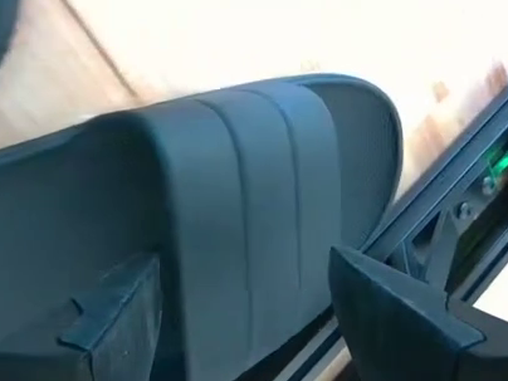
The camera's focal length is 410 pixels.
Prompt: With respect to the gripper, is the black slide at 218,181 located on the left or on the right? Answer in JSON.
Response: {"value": "left"}

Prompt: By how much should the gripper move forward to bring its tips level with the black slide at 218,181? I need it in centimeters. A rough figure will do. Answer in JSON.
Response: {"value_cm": 1}

